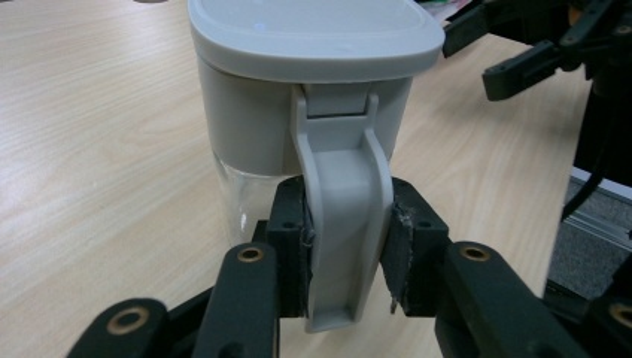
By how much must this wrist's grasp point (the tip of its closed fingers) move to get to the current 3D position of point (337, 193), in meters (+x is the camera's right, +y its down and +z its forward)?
(-0.004, -0.004, -0.032)

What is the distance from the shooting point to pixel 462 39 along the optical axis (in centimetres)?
25.6

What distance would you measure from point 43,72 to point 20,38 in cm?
8.5

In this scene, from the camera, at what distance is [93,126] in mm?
229

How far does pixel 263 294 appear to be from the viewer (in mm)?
59

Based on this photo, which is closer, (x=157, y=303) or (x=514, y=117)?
(x=157, y=303)

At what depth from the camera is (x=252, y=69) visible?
7.2 centimetres

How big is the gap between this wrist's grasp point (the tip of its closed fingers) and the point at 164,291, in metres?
0.097

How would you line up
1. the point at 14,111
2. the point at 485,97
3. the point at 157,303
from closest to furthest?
the point at 157,303 → the point at 14,111 → the point at 485,97

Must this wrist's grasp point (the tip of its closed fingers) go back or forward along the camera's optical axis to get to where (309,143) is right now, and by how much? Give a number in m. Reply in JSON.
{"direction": "back", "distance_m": 0.029}

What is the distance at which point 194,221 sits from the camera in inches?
6.98

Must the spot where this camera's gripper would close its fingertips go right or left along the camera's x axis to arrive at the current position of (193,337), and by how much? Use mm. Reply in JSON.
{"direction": "left", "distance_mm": 35}

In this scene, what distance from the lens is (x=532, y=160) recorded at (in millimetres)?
243

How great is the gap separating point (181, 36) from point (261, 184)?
313 mm

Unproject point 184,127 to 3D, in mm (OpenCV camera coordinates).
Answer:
(-97, -38, 236)

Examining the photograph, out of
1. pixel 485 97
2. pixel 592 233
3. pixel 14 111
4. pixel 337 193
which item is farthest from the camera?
pixel 592 233

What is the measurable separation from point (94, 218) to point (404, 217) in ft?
0.559

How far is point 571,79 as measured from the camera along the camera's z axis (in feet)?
1.170

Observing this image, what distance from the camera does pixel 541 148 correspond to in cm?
25.6

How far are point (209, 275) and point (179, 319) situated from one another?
95 millimetres

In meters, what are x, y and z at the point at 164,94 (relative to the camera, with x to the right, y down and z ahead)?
(-0.124, -0.069, 0.264)

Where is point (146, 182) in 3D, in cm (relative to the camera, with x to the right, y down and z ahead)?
(-10.2, 0.2, 19.5)

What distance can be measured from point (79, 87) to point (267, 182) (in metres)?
0.245

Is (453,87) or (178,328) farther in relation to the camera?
(453,87)

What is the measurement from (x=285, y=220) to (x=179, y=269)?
0.103 meters

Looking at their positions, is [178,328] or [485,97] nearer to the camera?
[178,328]

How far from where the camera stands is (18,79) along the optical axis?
0.263m
